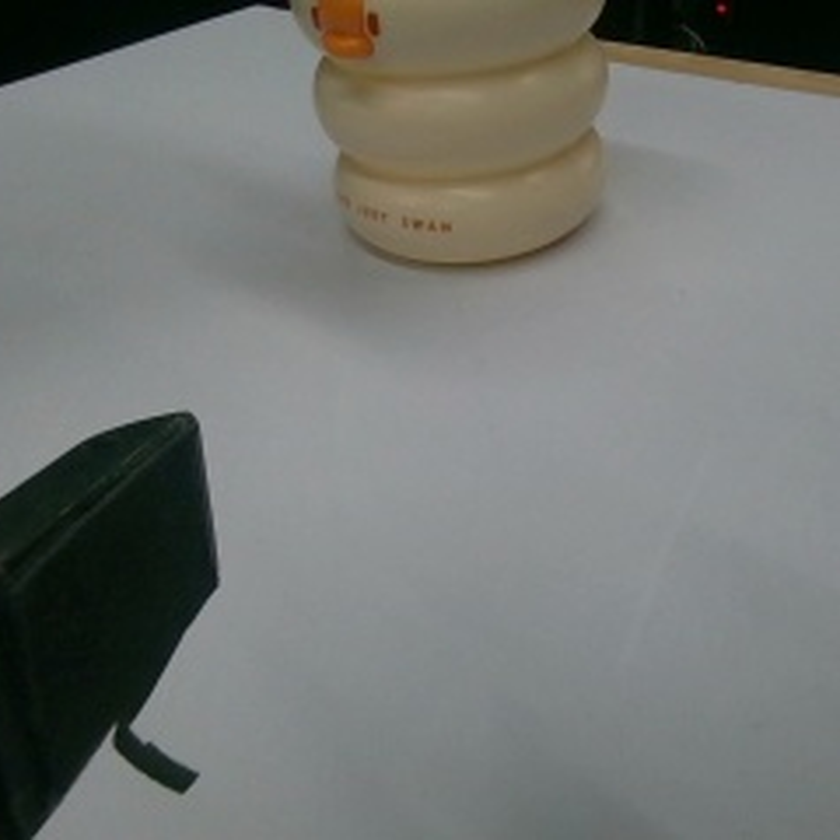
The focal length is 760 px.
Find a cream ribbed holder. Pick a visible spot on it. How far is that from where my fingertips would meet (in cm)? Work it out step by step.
Where the fingertips would meet: pixel (580, 464), depth ≈ 11.2 cm
Cream ribbed holder: pixel (463, 82), depth ≈ 22.7 cm
Ahead = object depth - fingertip depth = 22.7 - 11.2 = 11.5 cm
Right of the fingertips ≈ -2.6 cm
Down from the fingertips ≈ -10.7 cm
Straight-line distance = √(ahead² + right² + down²) = √(11.5² + (-2.6)² + (-10.7)²) = 15.9 cm
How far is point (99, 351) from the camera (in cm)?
24.6
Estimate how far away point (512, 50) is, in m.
0.224
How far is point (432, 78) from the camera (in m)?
0.225
